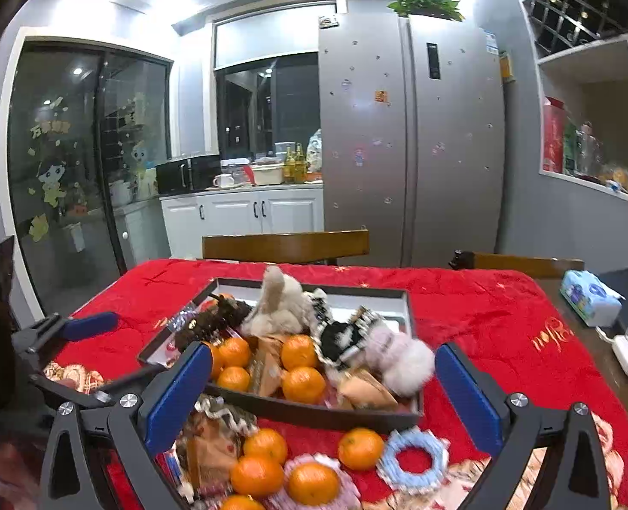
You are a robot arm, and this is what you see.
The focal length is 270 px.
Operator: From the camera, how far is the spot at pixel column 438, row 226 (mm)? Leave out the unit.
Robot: 1175
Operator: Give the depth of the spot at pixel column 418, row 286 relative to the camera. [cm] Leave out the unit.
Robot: 44.6
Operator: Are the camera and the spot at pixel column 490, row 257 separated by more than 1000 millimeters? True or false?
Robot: False
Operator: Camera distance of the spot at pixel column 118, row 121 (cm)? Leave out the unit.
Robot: 135.4
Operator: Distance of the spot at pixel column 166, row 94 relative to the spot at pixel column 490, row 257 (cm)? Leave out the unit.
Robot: 262.2
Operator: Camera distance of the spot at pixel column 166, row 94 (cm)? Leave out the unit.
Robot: 179.6
